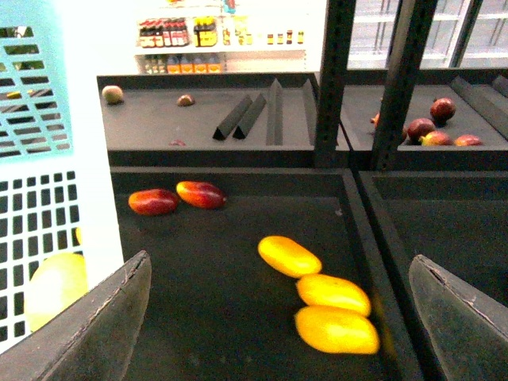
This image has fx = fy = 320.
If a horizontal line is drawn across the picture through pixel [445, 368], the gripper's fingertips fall above it.
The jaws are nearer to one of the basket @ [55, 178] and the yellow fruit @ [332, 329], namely the basket.
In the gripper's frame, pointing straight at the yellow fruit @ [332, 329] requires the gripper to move down.
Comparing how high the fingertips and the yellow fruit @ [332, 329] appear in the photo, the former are higher.
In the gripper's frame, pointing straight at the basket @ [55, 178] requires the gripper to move down.
